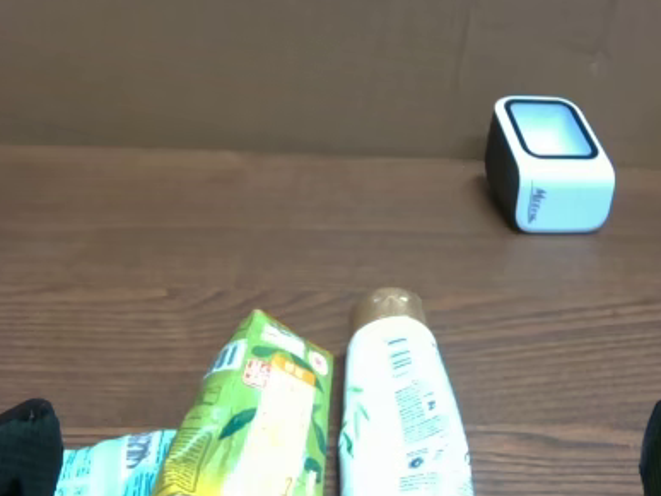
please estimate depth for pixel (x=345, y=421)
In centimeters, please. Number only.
27.7
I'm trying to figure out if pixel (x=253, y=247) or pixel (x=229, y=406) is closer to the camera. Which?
pixel (x=229, y=406)
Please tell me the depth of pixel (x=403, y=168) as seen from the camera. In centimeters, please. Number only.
60.0
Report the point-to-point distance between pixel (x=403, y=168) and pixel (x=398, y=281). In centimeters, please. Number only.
20.9
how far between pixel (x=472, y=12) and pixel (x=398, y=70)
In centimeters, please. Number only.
9.3
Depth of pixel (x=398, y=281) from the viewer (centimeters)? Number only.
42.5
